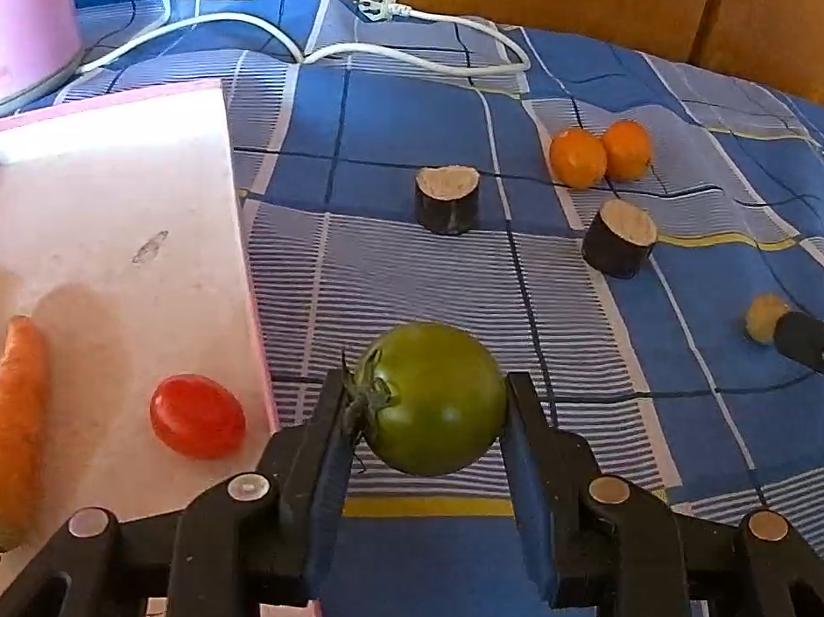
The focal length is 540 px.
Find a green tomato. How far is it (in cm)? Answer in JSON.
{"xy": [435, 396], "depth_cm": 10.1}
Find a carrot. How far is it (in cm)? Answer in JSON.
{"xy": [3, 436], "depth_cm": 12.1}
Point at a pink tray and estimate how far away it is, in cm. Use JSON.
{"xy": [80, 195], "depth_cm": 24.6}
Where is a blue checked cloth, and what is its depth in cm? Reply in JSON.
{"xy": [431, 125], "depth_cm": 34.1}
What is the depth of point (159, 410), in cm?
14.3
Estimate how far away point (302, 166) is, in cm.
29.7
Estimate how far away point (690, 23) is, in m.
0.535
